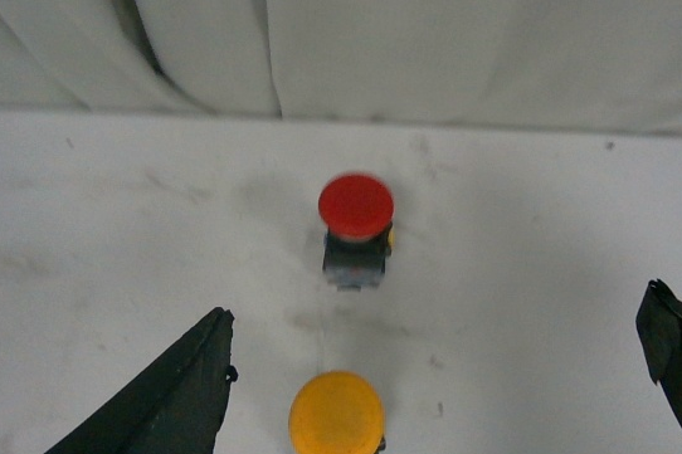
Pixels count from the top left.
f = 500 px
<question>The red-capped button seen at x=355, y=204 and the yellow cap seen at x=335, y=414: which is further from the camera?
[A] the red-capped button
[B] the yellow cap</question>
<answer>A</answer>
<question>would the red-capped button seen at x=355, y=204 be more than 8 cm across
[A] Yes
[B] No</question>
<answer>B</answer>
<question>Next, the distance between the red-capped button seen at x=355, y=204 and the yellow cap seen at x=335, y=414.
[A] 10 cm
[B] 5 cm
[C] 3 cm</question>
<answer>A</answer>
